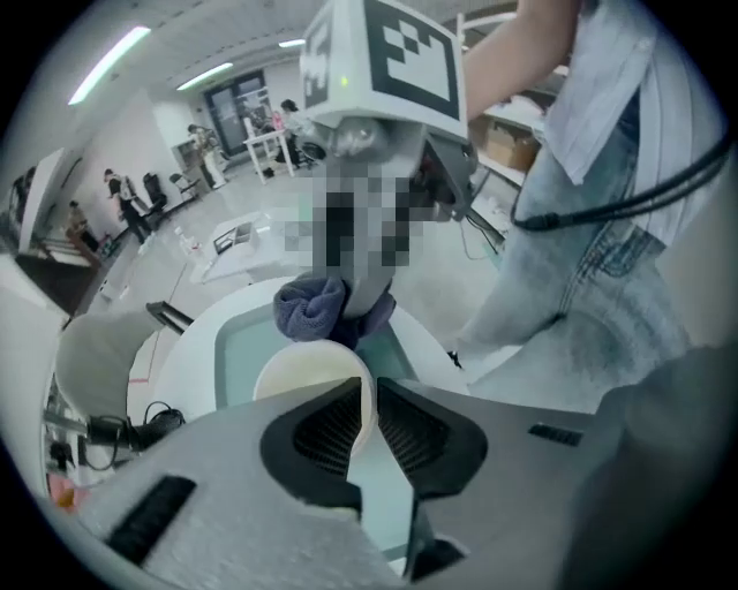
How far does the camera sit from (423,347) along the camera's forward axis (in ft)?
0.67

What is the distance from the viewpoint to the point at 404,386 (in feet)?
0.32

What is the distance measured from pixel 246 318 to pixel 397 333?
8.65 inches

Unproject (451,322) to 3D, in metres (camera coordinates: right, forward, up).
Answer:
(0.518, 1.024, -0.182)

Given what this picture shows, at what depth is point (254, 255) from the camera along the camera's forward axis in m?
0.67

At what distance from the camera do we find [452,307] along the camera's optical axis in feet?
3.56

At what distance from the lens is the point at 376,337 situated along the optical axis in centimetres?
21.1

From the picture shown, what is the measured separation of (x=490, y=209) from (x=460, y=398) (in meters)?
2.20

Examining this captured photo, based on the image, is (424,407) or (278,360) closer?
(424,407)

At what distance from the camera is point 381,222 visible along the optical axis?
85mm

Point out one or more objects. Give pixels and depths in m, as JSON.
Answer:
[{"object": "cream ceramic mug", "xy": [301, 371], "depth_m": 0.120}]

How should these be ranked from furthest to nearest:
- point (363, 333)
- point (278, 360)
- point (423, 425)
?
point (363, 333) → point (278, 360) → point (423, 425)

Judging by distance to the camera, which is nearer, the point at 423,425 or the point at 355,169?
the point at 423,425

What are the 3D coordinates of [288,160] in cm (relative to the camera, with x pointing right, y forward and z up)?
(-121.5, 214.9, 202.3)

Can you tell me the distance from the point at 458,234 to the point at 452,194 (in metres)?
1.72

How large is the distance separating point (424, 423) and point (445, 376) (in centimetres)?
14.7

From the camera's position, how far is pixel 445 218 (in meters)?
0.13

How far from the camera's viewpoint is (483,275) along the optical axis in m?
1.24
